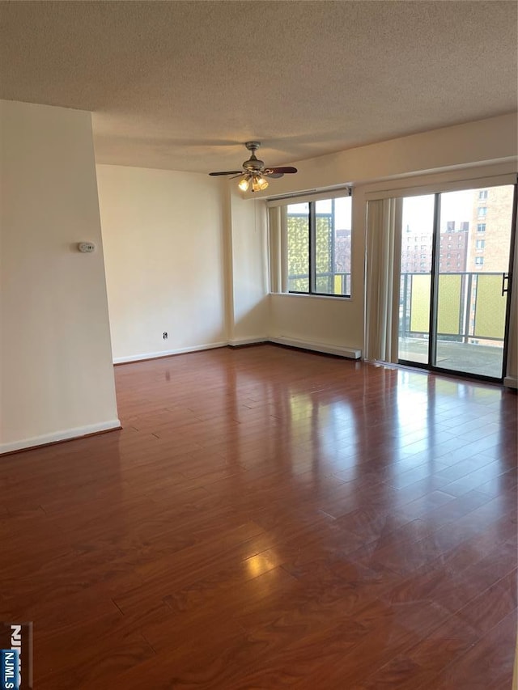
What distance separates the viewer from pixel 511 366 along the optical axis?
4.91 m

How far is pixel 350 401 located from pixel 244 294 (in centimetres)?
330

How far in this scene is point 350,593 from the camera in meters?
2.07

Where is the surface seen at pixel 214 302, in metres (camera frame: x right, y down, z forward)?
(-0.68, -0.65, 7.36)

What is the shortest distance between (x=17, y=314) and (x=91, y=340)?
0.59 metres

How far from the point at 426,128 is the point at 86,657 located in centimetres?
494

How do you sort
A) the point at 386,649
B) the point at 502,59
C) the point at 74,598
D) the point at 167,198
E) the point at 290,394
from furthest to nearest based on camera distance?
the point at 167,198
the point at 290,394
the point at 502,59
the point at 74,598
the point at 386,649

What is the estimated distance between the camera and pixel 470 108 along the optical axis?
4.07m

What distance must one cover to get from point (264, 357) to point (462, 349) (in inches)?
99.5

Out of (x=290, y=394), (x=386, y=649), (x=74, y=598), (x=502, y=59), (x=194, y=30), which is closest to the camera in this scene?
(x=386, y=649)

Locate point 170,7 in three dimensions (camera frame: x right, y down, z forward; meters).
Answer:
(-0.41, -1.57, 2.27)

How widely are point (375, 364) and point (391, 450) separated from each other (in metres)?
2.67

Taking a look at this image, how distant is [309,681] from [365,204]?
5.28m

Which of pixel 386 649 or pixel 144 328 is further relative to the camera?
pixel 144 328

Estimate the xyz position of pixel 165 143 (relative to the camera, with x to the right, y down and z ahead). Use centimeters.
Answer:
(-95, -205, 496)

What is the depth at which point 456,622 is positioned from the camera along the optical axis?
1.89 m

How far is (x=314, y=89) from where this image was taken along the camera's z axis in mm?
3410

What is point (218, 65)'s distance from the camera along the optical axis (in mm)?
2961

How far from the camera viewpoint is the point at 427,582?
2117 mm

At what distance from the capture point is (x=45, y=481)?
10.5ft

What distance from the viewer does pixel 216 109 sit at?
3820 millimetres

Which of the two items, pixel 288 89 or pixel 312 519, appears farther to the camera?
pixel 288 89

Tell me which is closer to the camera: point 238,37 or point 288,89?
point 238,37
